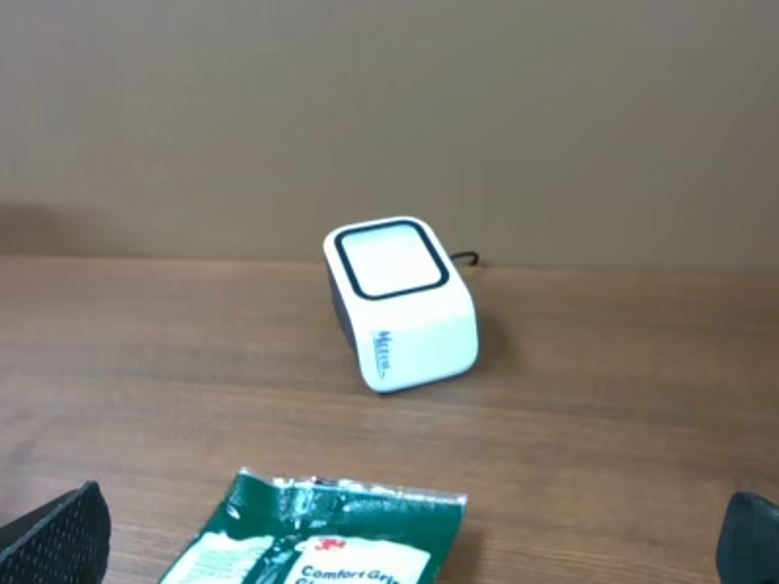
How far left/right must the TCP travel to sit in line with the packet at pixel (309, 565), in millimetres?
49 mm to the left

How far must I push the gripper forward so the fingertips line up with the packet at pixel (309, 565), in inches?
5.5 in

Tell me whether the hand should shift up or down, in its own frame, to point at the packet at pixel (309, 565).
down

